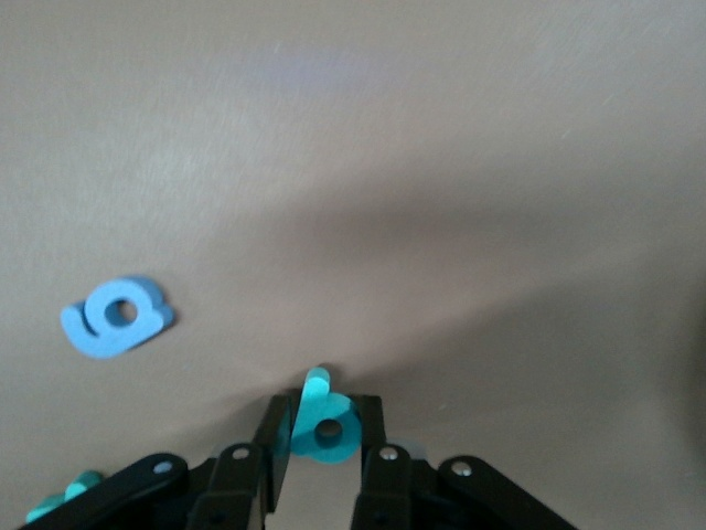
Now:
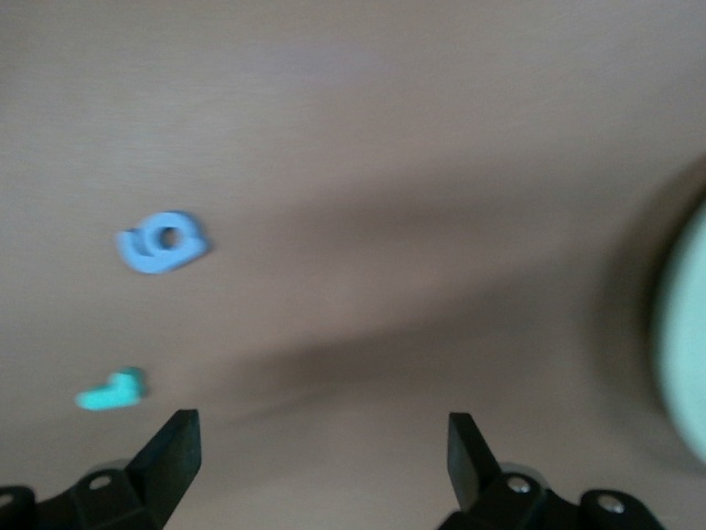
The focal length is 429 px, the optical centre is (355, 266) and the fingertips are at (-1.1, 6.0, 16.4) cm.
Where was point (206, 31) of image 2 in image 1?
[158, 47]
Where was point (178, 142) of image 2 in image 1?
[128, 191]
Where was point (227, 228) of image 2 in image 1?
[196, 292]
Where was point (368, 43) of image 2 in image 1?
[365, 46]
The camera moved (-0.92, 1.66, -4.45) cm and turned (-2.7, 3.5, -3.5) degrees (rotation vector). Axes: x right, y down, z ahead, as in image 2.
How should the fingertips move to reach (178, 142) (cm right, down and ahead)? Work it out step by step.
Match in image 1: (128, 191)
Lens distortion: small
With the camera's turn undone = (128, 191) rotated by (2.7, -3.5, 3.5) degrees = (97, 152)
Disparity in x = 97 - 178 = -81 px
Pixels from centre = 97 - 355 = -258 px
Depth = (focal length * move right - pixels from centre * move ahead) / disparity = (429 * (-0.92) - (-258) * (-4.45)) / (-81) = (-394.68 - 1148.1) / (-81) = -1542.78 / (-81) = 19.0 cm
Right of the camera = (x - centre x) * depth / focal length = (178 - 355) * 19.0 / 429 = -7.8 cm
Down from the camera = (y - centre y) * depth / focal length = (142 - 266) * 19.0 / 429 = -5.5 cm
From the fingertips = (right, down, depth) - fingertips = (-7.8, -5.5, 19.0) - (-1.1, 6.0, 16.4) = (-6.7, -11.5, 2.6) cm
Would closing now pinch that exact spot? no
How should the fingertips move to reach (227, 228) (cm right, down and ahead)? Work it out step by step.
Match in image 1: (196, 292)
Lens distortion: small
With the camera's turn undone = (196, 292) rotated by (2.7, -3.5, 3.5) degrees = (165, 261)
Disparity in x = 165 - 227 = -62 px
Pixels from centre = 165 - 355 = -190 px
Depth = (focal length * move right - pixels from centre * move ahead) / disparity = (429 * (-0.92) - (-190) * (-4.45)) / (-62) = (-394.68 - 845.5) / (-62) = -1240.18 / (-62) = 20.0 cm
Right of the camera = (x - centre x) * depth / focal length = (227 - 355) * 20.0 / 429 = -6.0 cm
Down from the camera = (y - centre y) * depth / focal length = (228 - 266) * 20.0 / 429 = -1.8 cm
From the fingertips = (right, down, depth) - fingertips = (-6.0, -1.8, 20.0) - (-1.1, 6.0, 16.4) = (-4.9, -7.8, 3.6) cm
Would closing now pinch that exact spot? no
